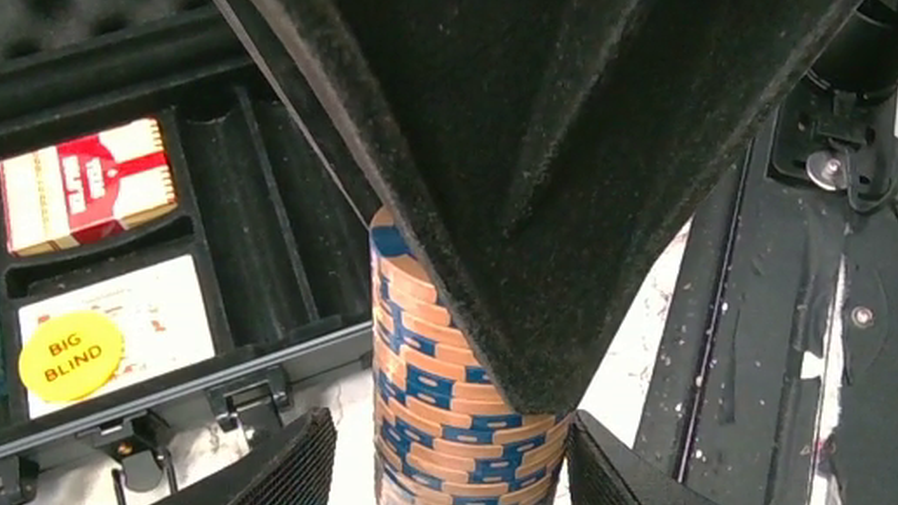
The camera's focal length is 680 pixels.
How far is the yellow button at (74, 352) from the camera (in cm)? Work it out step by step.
Actual size ≈ 4.8 cm
Edge pixels: (36, 392), (108, 319)
Size in pixels = √((108 - 36)² + (392 - 319)²) = 103 px
Depth = focal length · actual size / size in pixels = 680 · 4.8 / 103 = 31.7 cm
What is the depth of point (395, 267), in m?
0.104
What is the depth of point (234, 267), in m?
0.374
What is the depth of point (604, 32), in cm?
6.6
